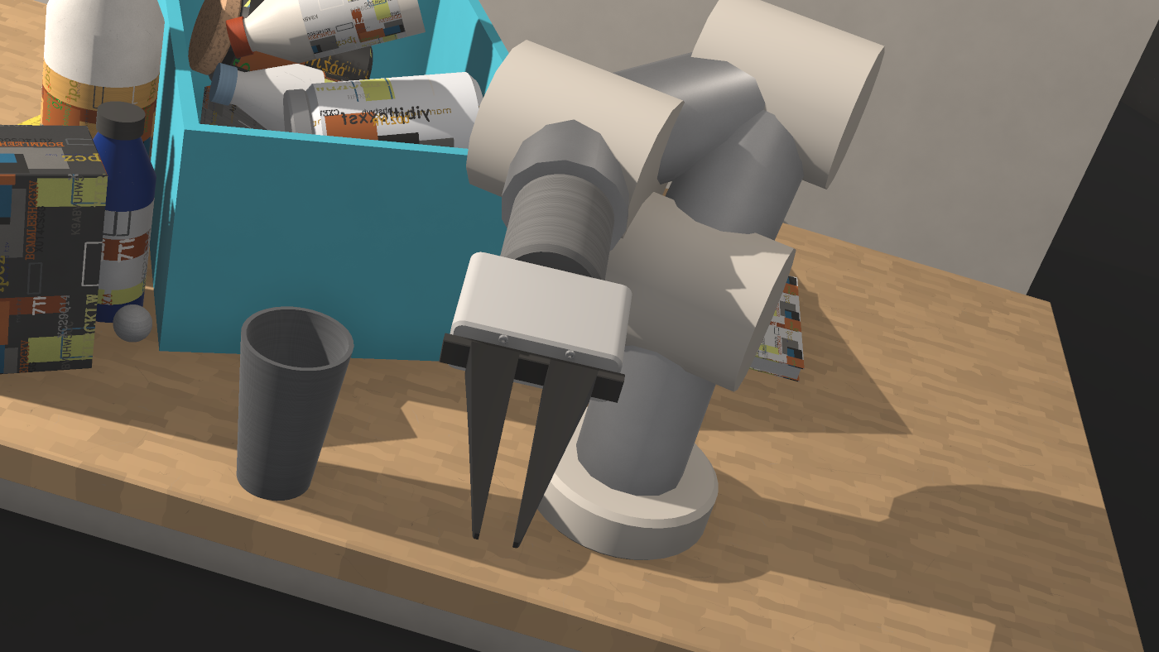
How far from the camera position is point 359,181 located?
0.955 m

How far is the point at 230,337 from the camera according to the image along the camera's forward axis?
99.7 centimetres

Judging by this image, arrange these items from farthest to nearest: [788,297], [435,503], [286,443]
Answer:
[788,297], [435,503], [286,443]

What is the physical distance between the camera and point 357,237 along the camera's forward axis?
979 mm

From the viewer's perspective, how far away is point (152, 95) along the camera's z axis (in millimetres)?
998

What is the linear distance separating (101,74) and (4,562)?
3.500 ft

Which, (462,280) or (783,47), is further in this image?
(462,280)

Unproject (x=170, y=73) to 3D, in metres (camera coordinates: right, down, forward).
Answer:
(-0.284, -0.176, 1.002)

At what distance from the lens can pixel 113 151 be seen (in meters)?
0.940

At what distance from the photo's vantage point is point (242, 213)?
3.099ft

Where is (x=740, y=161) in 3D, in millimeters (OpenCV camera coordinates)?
(97, -99, 865)

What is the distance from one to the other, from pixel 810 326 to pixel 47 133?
64.3cm

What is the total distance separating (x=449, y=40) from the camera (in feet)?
4.134

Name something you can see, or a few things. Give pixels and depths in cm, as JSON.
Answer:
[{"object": "bottle", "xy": [321, 26], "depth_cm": 110.4}, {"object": "cup", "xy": [287, 397], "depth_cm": 83.8}]

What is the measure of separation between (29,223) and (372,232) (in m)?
0.220

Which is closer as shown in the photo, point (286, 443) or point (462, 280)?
point (286, 443)

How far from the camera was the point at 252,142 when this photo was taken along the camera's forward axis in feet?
3.010

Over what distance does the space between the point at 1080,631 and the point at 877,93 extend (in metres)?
0.642
